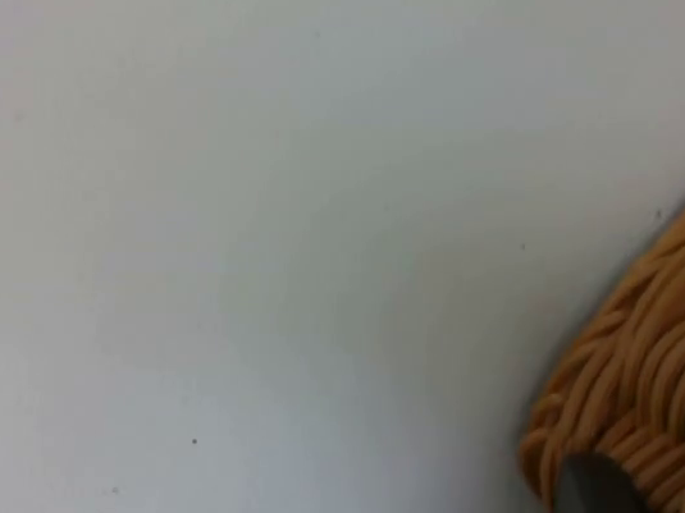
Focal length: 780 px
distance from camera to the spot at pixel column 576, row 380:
13cm
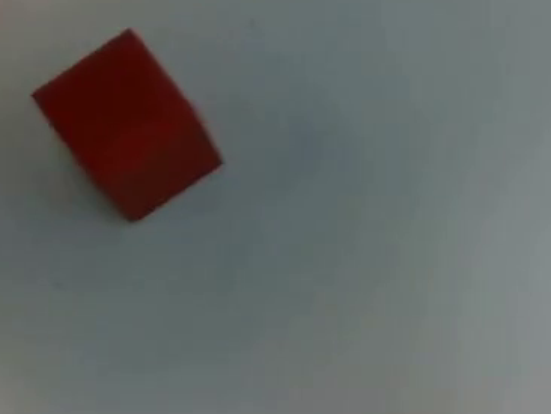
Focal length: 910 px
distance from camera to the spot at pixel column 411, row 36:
40cm
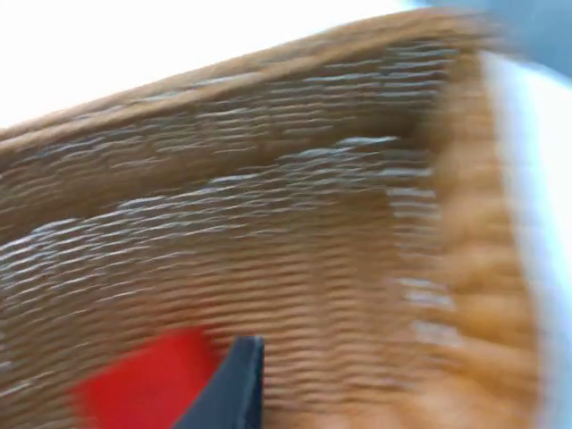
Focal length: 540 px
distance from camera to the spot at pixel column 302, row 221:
37cm
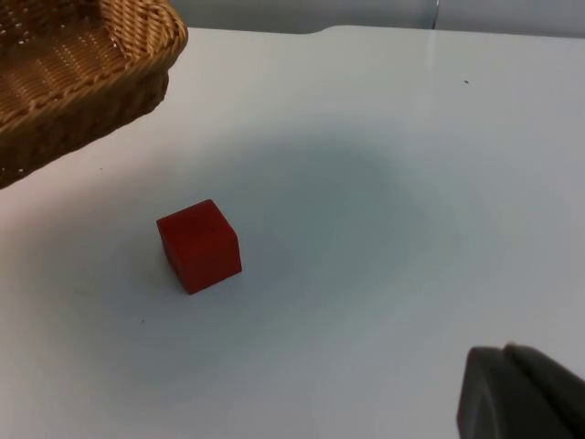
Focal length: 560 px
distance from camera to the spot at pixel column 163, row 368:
41cm
